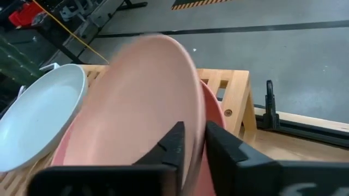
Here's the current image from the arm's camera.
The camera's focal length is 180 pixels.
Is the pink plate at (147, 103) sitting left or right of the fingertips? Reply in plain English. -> The lateral correction needed for the pink plate at (147, 103) is to the left.
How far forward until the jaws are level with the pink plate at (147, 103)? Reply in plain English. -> For the fingertips to be even with the pink plate at (147, 103), the arm must advance 6.7cm.
